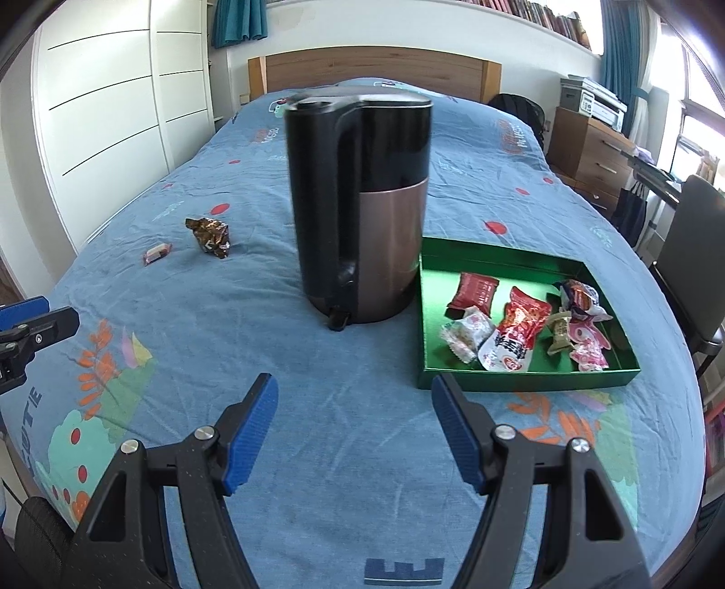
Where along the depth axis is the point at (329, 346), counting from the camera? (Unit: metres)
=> 0.279
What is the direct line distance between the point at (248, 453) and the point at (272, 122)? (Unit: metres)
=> 1.398
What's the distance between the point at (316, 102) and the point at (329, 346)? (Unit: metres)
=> 0.219
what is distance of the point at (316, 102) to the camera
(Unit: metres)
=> 0.126
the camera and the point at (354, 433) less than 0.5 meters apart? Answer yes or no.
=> yes
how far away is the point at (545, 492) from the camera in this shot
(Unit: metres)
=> 0.153
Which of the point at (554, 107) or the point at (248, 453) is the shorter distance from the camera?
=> point at (248, 453)
